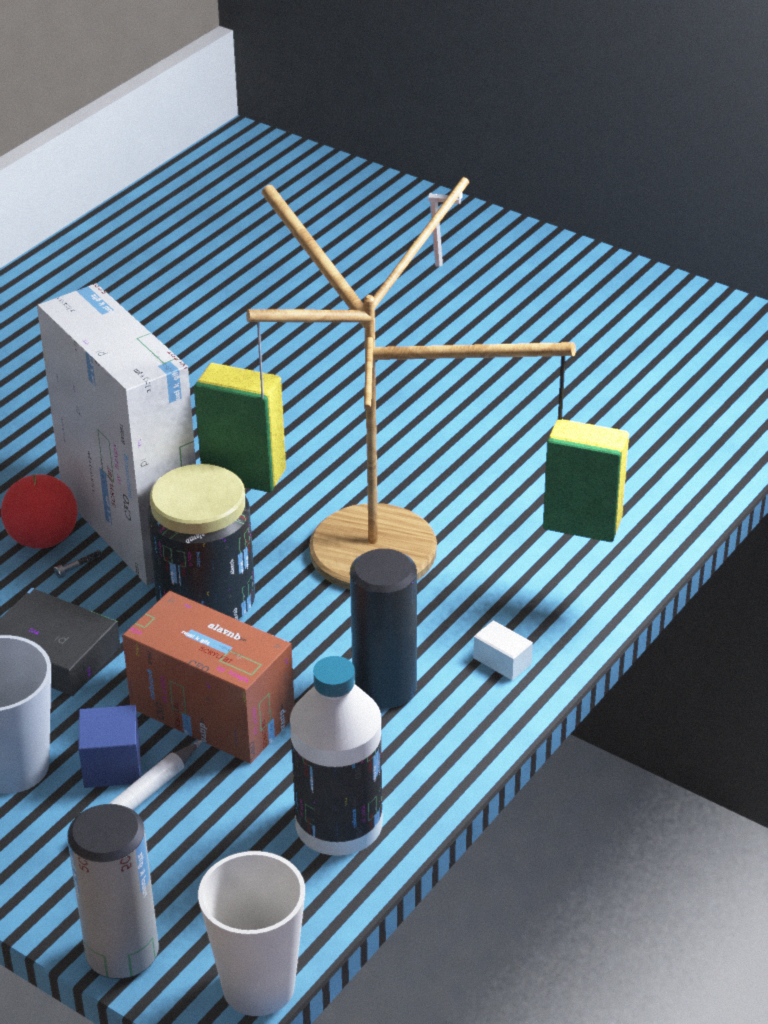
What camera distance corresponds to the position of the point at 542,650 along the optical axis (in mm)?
1778

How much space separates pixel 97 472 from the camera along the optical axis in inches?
72.53

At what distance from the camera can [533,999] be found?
2422 mm

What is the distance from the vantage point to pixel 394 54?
2309 mm

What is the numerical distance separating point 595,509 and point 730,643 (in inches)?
32.04

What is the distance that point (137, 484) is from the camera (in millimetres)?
1775

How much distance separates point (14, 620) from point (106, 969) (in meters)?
0.370

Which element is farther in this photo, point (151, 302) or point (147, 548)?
point (151, 302)

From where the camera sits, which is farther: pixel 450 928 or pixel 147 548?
pixel 450 928

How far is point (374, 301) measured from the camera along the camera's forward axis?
5.606 ft

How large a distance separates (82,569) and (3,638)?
0.746 feet

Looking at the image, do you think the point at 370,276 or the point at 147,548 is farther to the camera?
the point at 370,276

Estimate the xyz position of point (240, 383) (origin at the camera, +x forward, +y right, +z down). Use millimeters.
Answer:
(1751, -119, -107)

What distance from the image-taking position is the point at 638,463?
197.5 cm

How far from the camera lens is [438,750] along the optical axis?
168.8 centimetres

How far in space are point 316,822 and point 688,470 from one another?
1.890ft

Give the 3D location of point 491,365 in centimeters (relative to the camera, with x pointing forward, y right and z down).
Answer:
(210.0, 10.7, -14.6)
